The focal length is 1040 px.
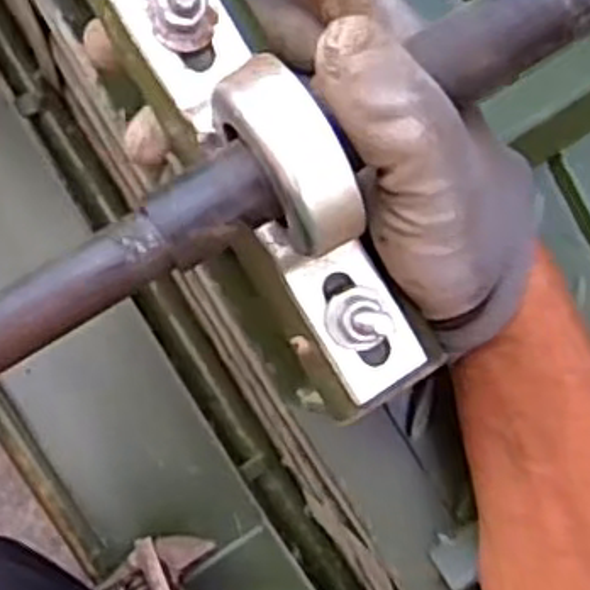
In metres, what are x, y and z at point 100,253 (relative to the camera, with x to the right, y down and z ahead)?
(-0.052, -0.010, 0.284)

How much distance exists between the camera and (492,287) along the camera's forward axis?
335mm

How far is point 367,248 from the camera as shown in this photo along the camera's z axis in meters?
0.335

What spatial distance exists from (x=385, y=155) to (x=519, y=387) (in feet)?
0.381

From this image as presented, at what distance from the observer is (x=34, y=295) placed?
283 millimetres

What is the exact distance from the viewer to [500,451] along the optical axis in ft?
1.226

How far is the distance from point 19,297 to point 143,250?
3.5cm

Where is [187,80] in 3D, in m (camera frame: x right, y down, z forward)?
(-0.032, -0.064, 0.324)

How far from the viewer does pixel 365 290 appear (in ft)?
1.101

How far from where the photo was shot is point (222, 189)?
0.943 ft

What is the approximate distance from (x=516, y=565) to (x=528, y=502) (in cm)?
2.8

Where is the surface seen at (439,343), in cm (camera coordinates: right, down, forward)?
(5.0, 1.7, 35.3)

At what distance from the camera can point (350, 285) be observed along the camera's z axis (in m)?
0.336

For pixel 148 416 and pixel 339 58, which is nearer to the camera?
pixel 339 58

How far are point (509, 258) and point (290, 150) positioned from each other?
0.312 feet

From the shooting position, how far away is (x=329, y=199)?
0.283 metres

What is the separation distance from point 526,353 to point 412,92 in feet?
0.377

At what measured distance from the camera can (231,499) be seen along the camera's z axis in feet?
2.085

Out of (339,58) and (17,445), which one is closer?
(339,58)

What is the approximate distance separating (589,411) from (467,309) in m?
0.060
